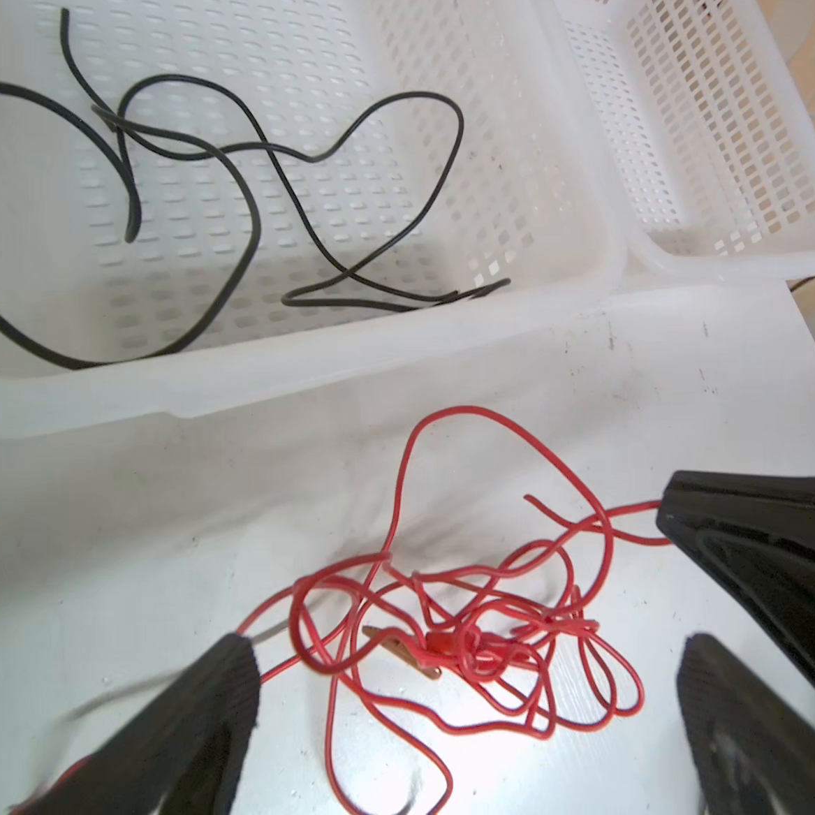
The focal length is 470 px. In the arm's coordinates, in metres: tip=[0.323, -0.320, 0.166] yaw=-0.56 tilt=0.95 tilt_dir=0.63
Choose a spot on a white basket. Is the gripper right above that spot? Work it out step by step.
White basket: at (315, 45)
Going straight down, the gripper lands at: (316, 630)
Offset right in the picture ~ -0.042 m
Offset up in the picture ~ 0.322 m
Picture right, in the arm's axes = (cos(yaw), sin(yaw)) = (cos(-0.56), sin(-0.56)) = (0.847, -0.531)
Picture up, in the arm's axes = (-sin(yaw), cos(yaw)) = (0.531, 0.847)
Move = offset right * picture right + offset up * picture up = -0.042 * (0.847, -0.531) + 0.322 * (0.531, 0.847) = (0.135, 0.295) m
New position = tip + move = (0.323, -0.320) + (0.135, 0.295) = (0.458, -0.025) m
Distance to move = sqrt(0.135**2 + 0.295**2) = 0.324 m
Lined up (within 0.02 m)? 0.324 >= 0.02, so no
